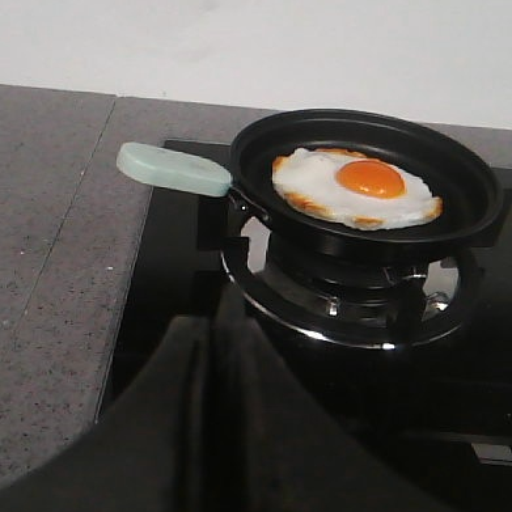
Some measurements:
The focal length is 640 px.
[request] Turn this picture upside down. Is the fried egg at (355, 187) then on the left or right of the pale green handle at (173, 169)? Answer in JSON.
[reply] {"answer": "left"}
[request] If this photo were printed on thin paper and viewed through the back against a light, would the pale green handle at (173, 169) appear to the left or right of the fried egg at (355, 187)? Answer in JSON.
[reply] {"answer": "right"}
